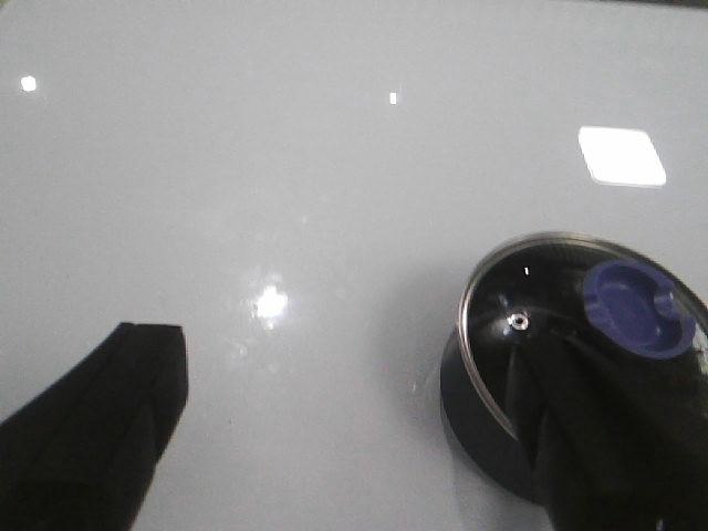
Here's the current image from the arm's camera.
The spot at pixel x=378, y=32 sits 687 mm from the camera.
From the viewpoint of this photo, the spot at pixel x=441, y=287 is 463 mm away.
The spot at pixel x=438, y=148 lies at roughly 566 mm from the camera.
